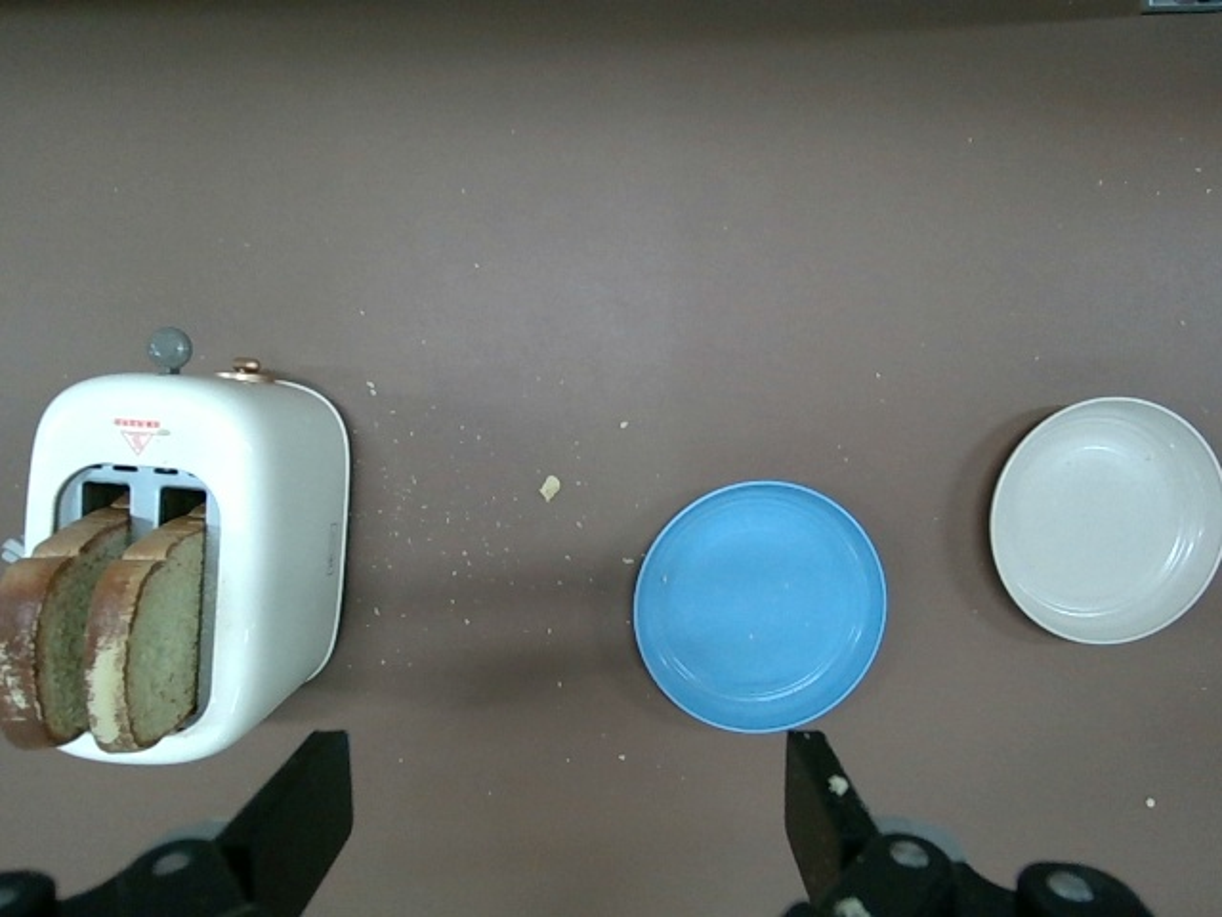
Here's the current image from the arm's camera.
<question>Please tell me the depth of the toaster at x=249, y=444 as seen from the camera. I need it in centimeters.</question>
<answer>The toaster at x=249, y=444 appears at a camera distance of 41.1 cm.</answer>
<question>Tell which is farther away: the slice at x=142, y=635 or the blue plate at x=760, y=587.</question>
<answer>Between the slice at x=142, y=635 and the blue plate at x=760, y=587, the one lying at greater depth is the blue plate.</answer>
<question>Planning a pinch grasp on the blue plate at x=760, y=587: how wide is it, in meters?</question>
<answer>The span of the blue plate at x=760, y=587 from edge to edge is 0.198 m.</answer>
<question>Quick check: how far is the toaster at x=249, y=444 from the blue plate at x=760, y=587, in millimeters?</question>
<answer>As the crow flies, the toaster at x=249, y=444 to the blue plate at x=760, y=587 is 381 mm.</answer>
